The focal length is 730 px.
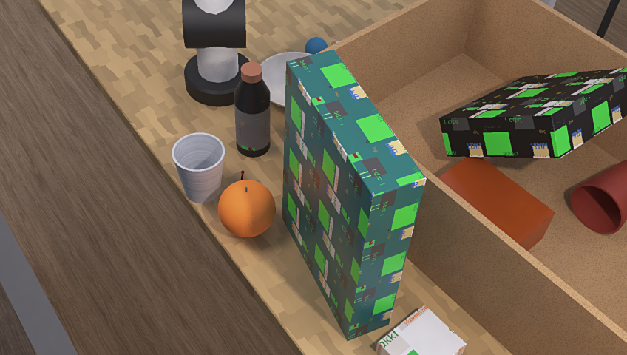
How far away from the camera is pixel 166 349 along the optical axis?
180.8 cm

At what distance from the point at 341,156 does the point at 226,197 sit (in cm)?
27.7

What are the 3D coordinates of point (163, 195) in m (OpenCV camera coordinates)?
(-0.436, 0.053, 2.123)

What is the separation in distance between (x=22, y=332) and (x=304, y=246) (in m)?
1.147

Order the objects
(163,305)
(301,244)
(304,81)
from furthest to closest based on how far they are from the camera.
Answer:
(163,305) → (301,244) → (304,81)

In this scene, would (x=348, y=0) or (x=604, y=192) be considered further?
(x=348, y=0)

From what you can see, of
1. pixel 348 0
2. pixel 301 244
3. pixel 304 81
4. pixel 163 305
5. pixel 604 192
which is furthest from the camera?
pixel 163 305

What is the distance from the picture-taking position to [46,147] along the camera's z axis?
2221 millimetres

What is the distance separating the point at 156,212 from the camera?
208.1 centimetres

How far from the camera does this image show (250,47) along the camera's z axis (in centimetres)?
127.6

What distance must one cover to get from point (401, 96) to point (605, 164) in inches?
13.28

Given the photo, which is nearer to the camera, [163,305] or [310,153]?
[310,153]

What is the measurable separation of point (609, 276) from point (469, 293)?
0.219 m

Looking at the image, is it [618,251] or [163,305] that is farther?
[163,305]

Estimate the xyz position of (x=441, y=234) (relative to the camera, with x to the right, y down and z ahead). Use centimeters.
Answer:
(16.0, 7.2, 90.9)

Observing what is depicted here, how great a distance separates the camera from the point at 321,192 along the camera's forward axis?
83.7 centimetres

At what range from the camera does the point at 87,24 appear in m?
1.295

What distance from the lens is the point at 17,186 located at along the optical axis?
211.9cm

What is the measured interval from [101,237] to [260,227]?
1166mm

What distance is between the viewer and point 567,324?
0.802 metres

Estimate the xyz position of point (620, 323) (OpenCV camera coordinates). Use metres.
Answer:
(0.400, 0.190, 0.949)

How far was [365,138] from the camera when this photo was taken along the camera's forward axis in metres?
0.743

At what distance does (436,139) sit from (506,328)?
1.164 ft
